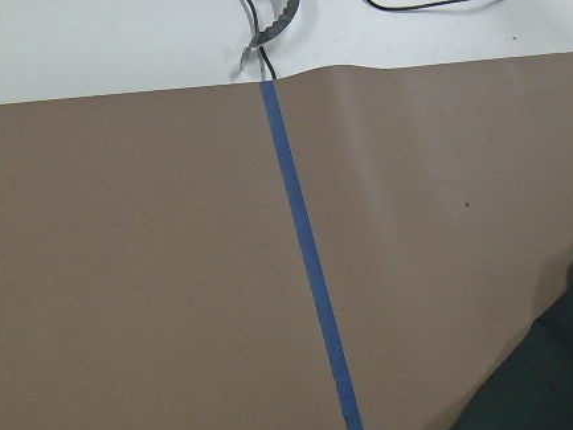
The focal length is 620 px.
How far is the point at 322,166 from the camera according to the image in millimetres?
419

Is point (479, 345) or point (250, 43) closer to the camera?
point (479, 345)

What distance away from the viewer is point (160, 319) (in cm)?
36.0

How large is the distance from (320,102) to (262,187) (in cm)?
8.0

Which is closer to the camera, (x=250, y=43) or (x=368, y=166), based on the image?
(x=368, y=166)

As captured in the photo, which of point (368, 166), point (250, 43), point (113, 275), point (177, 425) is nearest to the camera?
point (177, 425)

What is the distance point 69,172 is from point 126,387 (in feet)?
0.45

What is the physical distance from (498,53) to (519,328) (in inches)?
13.35

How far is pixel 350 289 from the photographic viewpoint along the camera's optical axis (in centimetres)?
38.9

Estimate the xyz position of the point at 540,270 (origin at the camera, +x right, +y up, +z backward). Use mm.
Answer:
(175, -38, -421)

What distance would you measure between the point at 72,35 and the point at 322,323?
34.8 cm

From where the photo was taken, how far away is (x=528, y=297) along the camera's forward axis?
0.41 metres

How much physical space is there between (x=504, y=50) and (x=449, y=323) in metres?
0.36

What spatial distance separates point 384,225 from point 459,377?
0.11 meters

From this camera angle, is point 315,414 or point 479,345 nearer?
point 315,414

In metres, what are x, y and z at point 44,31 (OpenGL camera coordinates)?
(-0.211, 0.160, -0.537)

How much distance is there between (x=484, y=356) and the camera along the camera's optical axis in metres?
0.39

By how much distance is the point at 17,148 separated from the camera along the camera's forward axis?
384 millimetres

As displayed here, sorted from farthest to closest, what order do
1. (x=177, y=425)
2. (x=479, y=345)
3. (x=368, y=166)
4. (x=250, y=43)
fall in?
(x=250, y=43) → (x=368, y=166) → (x=479, y=345) → (x=177, y=425)

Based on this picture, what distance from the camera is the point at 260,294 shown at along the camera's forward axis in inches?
14.84

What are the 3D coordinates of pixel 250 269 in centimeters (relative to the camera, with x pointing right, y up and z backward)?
(-2.2, -3.4, -38.2)

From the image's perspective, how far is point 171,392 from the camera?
34.6 centimetres

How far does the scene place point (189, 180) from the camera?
397 mm
